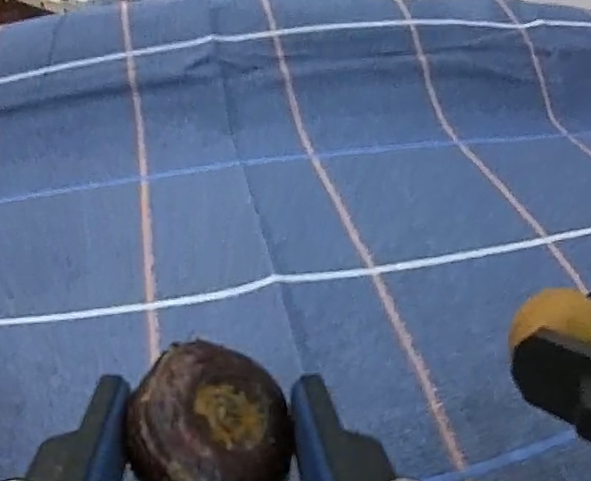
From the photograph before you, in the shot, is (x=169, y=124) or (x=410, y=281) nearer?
(x=410, y=281)

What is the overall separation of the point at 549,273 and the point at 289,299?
11.5cm

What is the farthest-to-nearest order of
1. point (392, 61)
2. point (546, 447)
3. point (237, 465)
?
point (392, 61), point (546, 447), point (237, 465)

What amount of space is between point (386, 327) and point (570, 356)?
0.311 ft

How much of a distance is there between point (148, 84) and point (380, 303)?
18.6 cm

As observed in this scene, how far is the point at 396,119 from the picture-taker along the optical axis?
314mm

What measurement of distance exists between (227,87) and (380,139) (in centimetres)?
9.1

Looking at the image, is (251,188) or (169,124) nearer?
(251,188)

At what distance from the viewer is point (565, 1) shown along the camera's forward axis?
0.97 meters

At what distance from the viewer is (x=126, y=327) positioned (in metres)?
0.19

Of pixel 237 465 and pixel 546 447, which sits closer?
pixel 237 465

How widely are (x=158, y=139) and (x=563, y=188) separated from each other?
22.3cm

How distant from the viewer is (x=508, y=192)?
10.47 inches

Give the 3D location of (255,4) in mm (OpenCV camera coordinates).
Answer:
(-21, -148, 321)

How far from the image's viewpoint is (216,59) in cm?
30.4

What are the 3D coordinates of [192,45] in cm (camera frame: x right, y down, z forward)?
(-5.8, -11.5, 30.4)

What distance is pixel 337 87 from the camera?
1.034 ft

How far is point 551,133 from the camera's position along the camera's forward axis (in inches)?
12.69

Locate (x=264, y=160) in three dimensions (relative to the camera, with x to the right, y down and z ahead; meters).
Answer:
(-0.016, -0.042, 0.281)

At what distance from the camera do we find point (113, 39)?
301 mm

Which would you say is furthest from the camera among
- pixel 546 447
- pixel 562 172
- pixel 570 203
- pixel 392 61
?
pixel 392 61

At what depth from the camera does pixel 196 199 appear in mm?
253

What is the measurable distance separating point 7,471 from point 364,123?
0.25 metres
